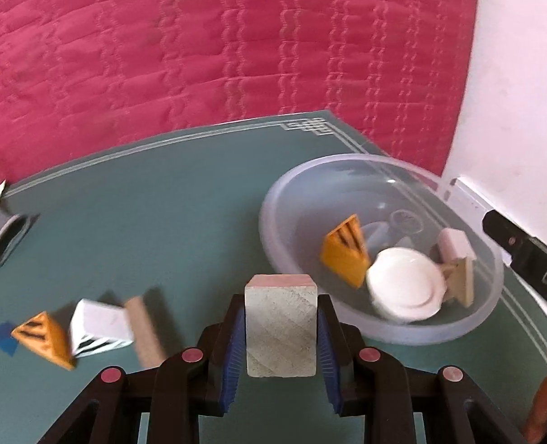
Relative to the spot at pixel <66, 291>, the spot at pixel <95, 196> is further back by 10.3cm.
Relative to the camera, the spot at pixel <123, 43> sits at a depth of 31.3cm.
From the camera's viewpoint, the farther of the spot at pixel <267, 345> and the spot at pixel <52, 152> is the spot at pixel <52, 152>.
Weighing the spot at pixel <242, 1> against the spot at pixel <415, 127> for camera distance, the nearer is the spot at pixel <242, 1>.
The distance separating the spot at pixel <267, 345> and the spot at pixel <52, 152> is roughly 47.8cm.
